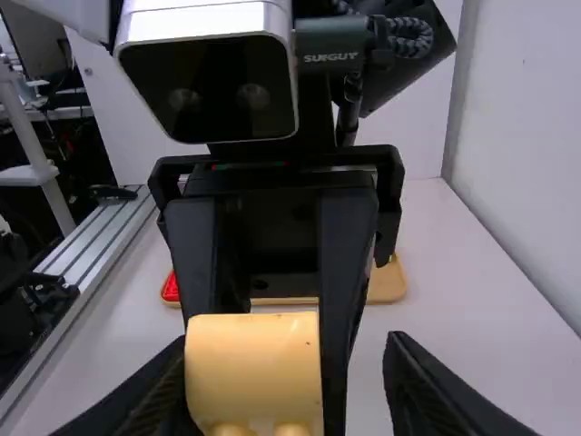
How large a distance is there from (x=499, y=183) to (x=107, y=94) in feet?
2.665

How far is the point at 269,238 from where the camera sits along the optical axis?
144 millimetres

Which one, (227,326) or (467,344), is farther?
(467,344)

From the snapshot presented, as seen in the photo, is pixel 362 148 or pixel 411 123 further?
pixel 411 123

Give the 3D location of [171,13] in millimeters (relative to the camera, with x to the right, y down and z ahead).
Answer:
(-27, -47, 79)

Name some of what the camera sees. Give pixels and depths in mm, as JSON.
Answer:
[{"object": "yellow block", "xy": [255, 368], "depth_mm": 80}]

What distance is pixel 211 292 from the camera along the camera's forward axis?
109 millimetres

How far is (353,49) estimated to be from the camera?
0.096 metres

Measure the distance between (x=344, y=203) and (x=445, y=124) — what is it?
0.778 metres

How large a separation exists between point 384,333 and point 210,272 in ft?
1.325

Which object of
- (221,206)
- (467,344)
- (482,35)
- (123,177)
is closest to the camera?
(221,206)

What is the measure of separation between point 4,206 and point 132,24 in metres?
1.649

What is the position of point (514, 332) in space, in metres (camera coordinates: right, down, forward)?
(0.284, 0.141, 0.450)

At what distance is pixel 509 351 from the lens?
42.8cm

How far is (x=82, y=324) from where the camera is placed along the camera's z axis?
0.516m

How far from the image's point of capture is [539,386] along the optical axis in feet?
1.268

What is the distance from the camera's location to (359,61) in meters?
0.099

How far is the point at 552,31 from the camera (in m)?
0.489
